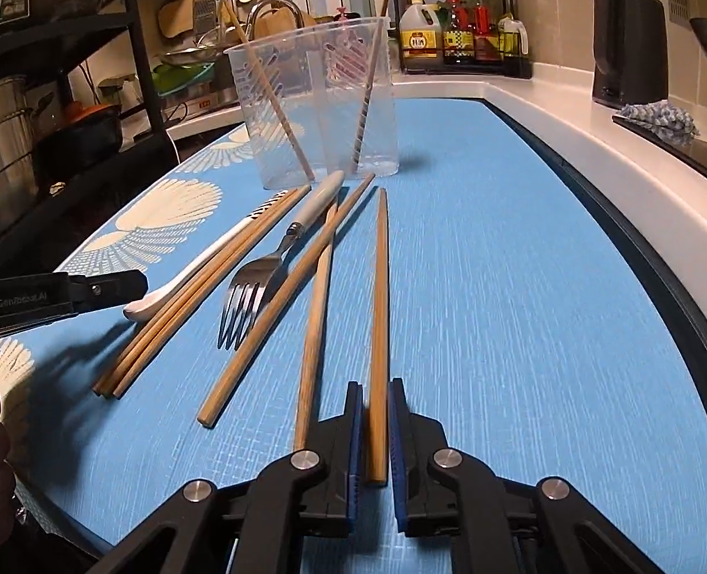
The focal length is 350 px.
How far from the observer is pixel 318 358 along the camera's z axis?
5.87 inches

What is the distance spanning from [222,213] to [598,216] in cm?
31.9

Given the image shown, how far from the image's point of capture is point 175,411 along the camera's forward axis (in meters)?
0.133

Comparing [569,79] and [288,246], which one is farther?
[569,79]

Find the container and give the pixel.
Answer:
(316,106)

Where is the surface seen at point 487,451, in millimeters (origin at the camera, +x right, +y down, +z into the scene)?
(45, 56, 104)

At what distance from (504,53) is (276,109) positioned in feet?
3.153

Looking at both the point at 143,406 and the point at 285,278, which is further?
the point at 285,278

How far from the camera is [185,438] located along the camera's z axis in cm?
12.1

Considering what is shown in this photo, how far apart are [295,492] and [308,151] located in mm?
310

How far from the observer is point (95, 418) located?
13.3cm

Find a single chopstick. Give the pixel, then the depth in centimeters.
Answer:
(380, 300), 17.2 centimeters

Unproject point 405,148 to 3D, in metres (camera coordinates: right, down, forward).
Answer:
(0.059, -0.163, 0.387)

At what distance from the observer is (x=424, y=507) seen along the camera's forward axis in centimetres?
6.4

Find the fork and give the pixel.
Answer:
(253, 288)

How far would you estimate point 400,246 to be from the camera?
0.702 feet

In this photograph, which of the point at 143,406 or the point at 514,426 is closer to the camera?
the point at 514,426

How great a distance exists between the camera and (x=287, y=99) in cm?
29.0

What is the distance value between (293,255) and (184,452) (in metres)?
0.133

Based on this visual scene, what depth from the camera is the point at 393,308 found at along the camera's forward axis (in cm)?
16.9
